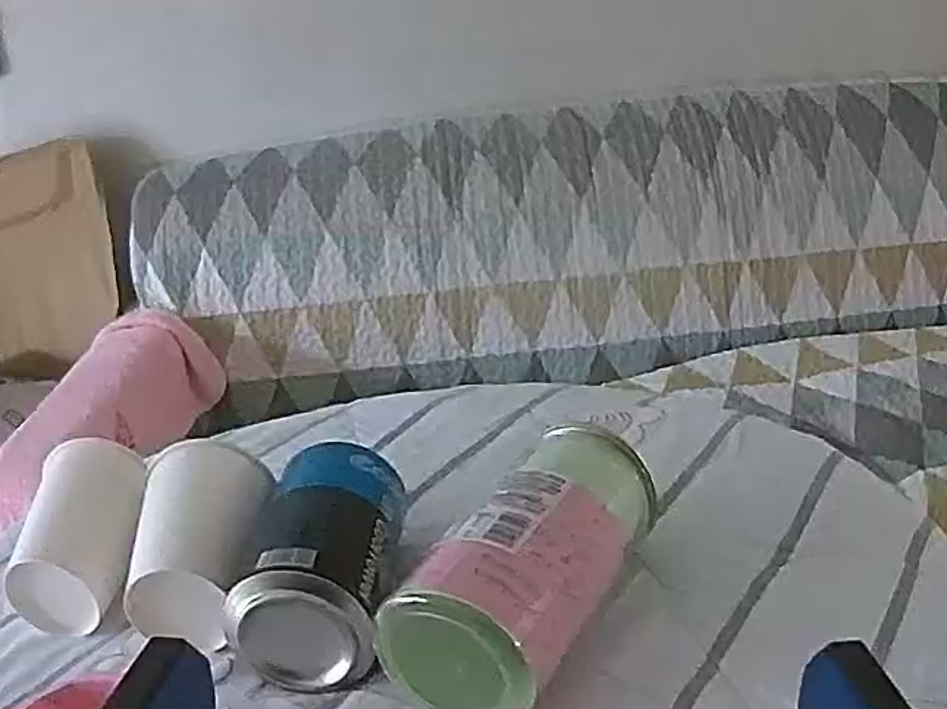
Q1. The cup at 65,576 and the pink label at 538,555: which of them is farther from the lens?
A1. The cup.

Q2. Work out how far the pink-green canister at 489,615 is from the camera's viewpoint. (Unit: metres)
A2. 0.299 m.

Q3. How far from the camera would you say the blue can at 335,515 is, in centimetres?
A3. 37.3 cm.

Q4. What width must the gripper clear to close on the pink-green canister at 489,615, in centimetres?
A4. 5.9 cm.

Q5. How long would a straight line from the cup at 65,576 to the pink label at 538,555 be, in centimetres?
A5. 22.3 cm.

